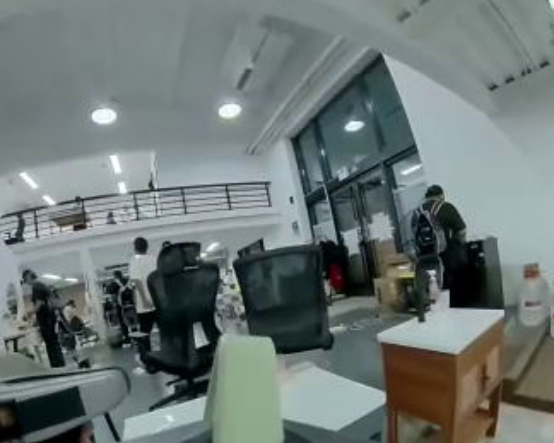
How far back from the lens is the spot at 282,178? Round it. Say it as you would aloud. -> seven hundred nine centimetres
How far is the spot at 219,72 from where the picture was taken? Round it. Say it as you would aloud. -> five hundred seventy-one centimetres
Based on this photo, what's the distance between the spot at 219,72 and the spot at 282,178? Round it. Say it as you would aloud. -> three hundred centimetres
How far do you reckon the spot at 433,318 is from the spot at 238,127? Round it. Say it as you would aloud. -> seven hundred thirteen centimetres
